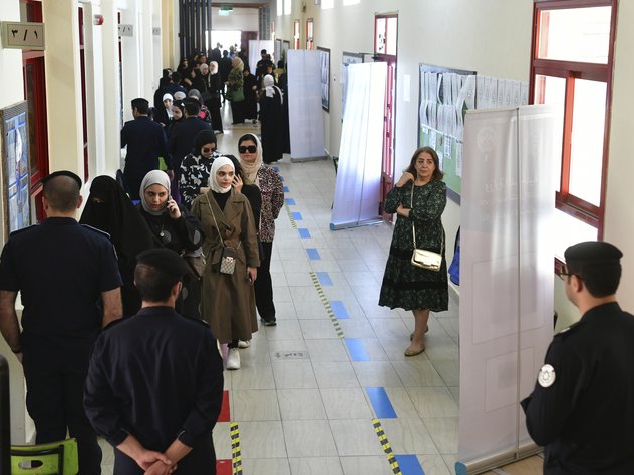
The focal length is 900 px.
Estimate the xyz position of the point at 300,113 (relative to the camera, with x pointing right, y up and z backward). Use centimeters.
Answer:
(-33, 244, -1777)

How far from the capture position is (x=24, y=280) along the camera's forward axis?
14.7 feet

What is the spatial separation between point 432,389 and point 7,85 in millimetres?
3704

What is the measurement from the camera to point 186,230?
6119 mm

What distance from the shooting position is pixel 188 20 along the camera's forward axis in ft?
97.5

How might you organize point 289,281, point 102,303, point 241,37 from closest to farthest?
point 102,303 → point 289,281 → point 241,37

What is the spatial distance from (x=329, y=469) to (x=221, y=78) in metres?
23.7

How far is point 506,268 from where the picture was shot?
522 centimetres

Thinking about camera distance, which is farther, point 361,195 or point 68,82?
point 361,195

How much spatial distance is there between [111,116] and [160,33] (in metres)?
12.7

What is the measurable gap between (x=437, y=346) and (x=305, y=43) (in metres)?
16.2

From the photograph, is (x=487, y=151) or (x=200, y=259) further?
(x=200, y=259)

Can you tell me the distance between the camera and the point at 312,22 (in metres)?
21.3

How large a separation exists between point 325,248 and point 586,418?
8162mm

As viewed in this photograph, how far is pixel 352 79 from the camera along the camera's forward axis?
37.2ft

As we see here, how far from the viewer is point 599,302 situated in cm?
317

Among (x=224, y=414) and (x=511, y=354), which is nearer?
(x=511, y=354)

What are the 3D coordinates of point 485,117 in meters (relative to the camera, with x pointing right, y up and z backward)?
(0.93, 0.66, -4.98)

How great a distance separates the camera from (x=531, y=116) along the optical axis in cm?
520

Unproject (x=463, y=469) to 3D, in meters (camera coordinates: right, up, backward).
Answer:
(0.85, -1.35, -5.22)

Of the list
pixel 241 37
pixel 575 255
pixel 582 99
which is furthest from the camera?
pixel 241 37

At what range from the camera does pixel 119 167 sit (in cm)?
1158

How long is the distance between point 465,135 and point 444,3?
5143 millimetres
